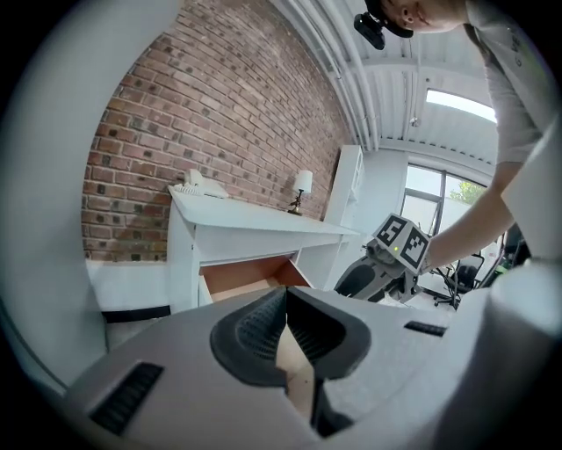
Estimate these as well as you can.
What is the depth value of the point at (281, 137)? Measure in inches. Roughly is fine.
I'd estimate 36 inches.
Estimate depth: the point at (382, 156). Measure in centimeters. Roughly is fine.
Somewhere near 230 centimeters.
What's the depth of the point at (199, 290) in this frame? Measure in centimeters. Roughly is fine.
I'd say 20 centimeters.
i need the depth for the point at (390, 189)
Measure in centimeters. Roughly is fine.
Close to 224 centimeters.
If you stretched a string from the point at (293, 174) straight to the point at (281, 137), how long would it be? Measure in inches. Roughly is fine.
They're about 13 inches apart.
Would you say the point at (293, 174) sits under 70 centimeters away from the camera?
No
